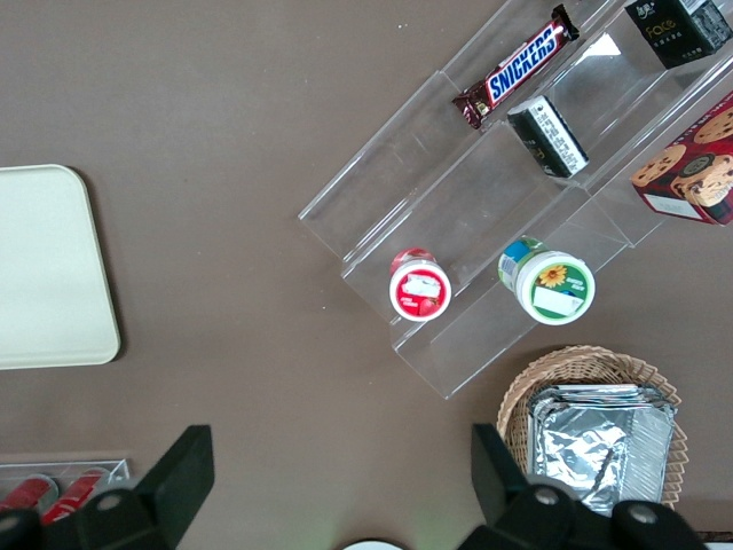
A hand sweeping in sideways from the left side of the frame would come level with which one first, the green gum @ [548, 282] or the red-lidded bottle @ [418, 285]?
(A) the red-lidded bottle
(B) the green gum
(A)
Suppose the red-lidded bottle @ [418, 285] was the goal and the gripper had been traveling to the left as the camera sees it. Has it overshot or stopped short?
(A) overshot
(B) stopped short
(A)
